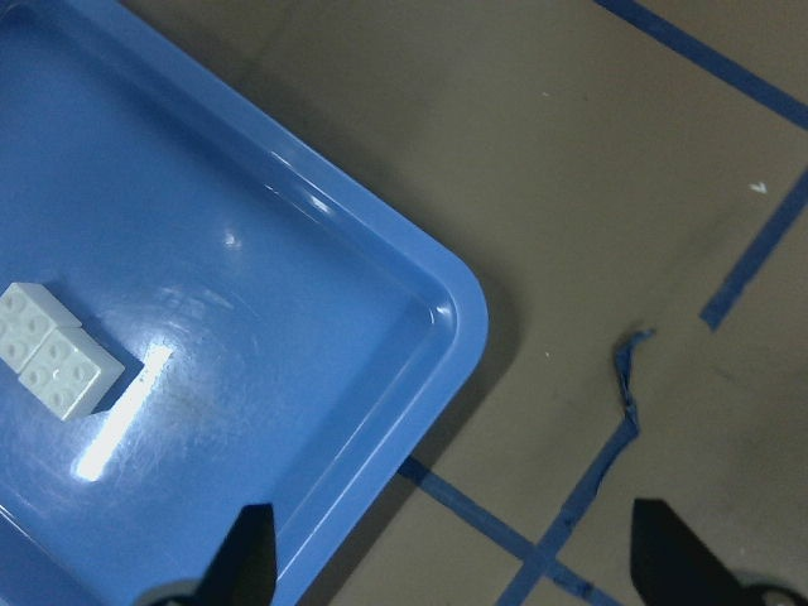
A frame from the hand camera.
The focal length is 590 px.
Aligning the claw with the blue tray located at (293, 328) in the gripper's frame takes 7 cm left and 3 cm up.
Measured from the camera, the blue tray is 29 cm away.
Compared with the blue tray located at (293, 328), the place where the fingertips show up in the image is lower.
